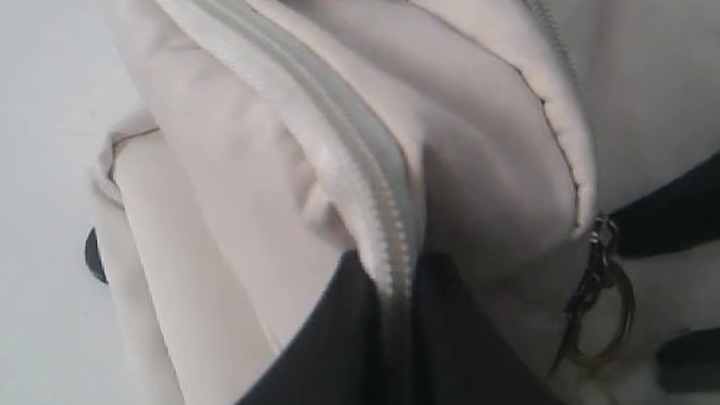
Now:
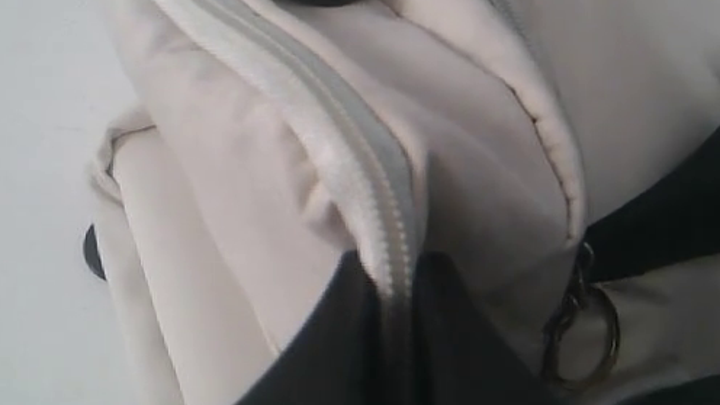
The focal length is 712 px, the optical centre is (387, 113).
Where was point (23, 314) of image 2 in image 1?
[24, 318]
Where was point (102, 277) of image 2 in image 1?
[103, 281]
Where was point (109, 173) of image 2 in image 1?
[110, 177]
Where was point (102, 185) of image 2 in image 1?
[103, 189]
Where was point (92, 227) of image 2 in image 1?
[93, 231]
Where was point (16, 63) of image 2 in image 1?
[15, 64]
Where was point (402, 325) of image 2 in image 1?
on the gripper
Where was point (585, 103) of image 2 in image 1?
[592, 101]
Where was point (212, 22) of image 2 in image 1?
[215, 18]
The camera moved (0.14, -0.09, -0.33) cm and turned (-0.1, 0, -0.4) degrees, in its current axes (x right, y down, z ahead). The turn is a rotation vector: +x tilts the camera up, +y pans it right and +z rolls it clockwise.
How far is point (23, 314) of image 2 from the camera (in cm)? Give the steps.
Match in image 1: (24, 318)
Lens distortion: small
Without the rotation = (24, 318) rotated by (0.1, 0, 0.4) degrees = (23, 314)
Disparity in x = 23 - 23 = 0 px, too small to triangulate
Depth ≈ 24.7 cm
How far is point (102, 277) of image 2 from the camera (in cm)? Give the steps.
Match in image 1: (103, 281)
Lens distortion: small
Without the rotation = (103, 281) rotated by (0.1, 0, 0.4) degrees = (102, 278)
Disparity in y = 278 - 277 = 1 px, too small to triangulate
Depth ≈ 25.4 cm
